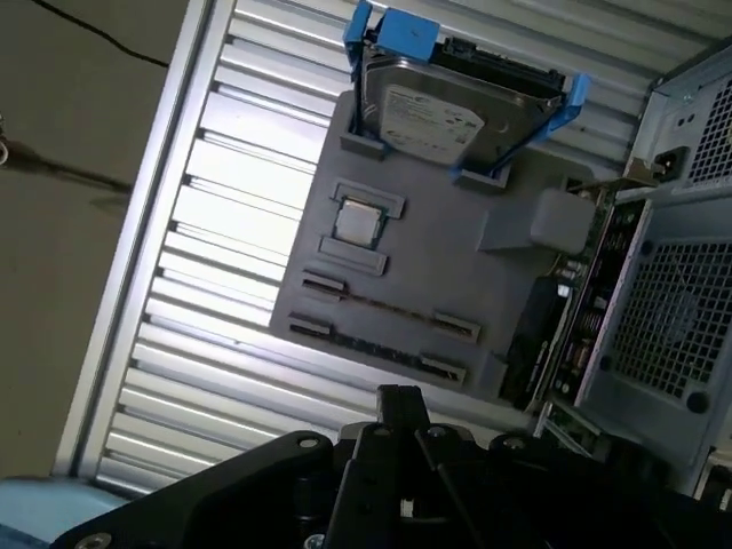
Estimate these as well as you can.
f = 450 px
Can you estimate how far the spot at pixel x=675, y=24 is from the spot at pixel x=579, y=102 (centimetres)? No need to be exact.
That's roughly 26 centimetres.
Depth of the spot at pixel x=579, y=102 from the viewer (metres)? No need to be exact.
The spot at pixel x=579, y=102 sits about 0.20 metres away.
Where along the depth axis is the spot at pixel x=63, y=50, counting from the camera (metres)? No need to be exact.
Approximately 1.14 metres.
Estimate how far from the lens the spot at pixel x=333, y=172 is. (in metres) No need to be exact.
The spot at pixel x=333, y=172 sits about 0.36 metres away.
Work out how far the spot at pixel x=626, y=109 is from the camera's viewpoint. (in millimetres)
Looks like 367 millimetres.
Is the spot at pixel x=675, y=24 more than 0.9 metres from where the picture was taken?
no
